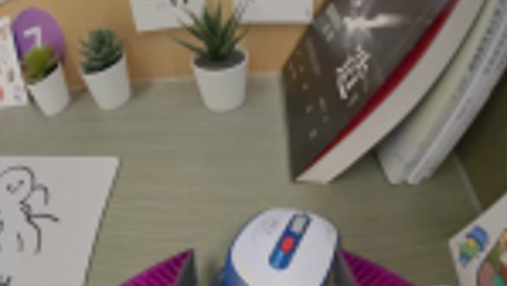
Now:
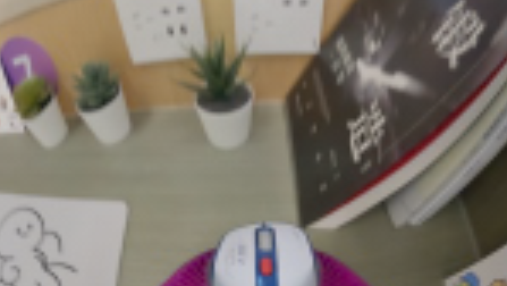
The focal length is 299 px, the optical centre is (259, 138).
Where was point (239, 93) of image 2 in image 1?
[235, 55]
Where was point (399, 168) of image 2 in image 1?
[386, 96]
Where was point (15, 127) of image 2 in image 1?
[19, 99]
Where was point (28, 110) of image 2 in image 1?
[34, 76]
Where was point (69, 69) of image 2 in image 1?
[77, 36]
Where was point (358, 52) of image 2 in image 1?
[346, 11]
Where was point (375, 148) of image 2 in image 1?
[361, 81]
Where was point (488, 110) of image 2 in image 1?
[469, 38]
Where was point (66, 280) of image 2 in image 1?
[46, 230]
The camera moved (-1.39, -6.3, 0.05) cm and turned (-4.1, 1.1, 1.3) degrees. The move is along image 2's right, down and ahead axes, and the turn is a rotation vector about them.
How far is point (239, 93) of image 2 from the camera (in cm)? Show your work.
Match in image 1: (235, 55)
Lens distortion: small
Corrected for the turn = (235, 55) rotated by (4.1, -1.1, -1.3) degrees = (226, 32)
Parallax in y = 32 - 93 = -61 px
Pixels from centre = 32 - 138 = -106 px
Depth = (focal length * move down - pixels from centre * move ahead) / parallax = (299 * (-6.3) - (-106) * 0.05) / (-61) = (-1883.7 - (-5.3)) / (-61) = -1878.4 / (-61) = 30.8 cm
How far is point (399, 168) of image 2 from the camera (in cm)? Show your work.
Match in image 1: (386, 96)
Lens distortion: too large to triangulate
Estimated depth: about 18.4 cm
